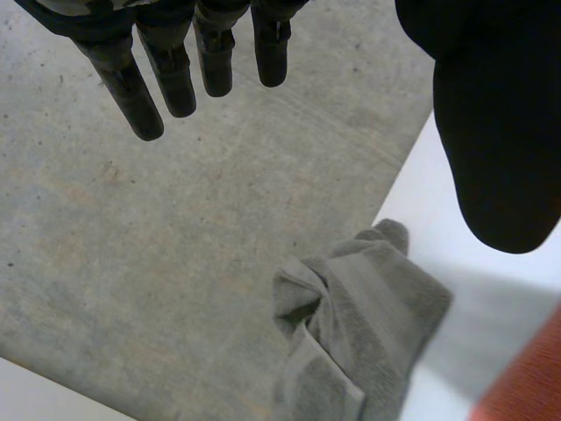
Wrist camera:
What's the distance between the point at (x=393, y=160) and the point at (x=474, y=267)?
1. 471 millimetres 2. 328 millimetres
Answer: 2. 328 millimetres
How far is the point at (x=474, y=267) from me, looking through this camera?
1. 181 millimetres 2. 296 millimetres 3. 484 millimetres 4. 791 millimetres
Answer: 2. 296 millimetres
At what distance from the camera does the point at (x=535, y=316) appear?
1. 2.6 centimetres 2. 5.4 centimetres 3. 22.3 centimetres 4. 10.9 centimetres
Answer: 3. 22.3 centimetres
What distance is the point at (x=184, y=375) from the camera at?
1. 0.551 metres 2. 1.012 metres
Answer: 1. 0.551 metres
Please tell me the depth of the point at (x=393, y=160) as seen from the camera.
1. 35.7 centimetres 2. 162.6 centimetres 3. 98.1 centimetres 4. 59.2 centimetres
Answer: 4. 59.2 centimetres
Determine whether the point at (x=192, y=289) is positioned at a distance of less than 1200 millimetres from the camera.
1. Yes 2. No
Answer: 1. Yes
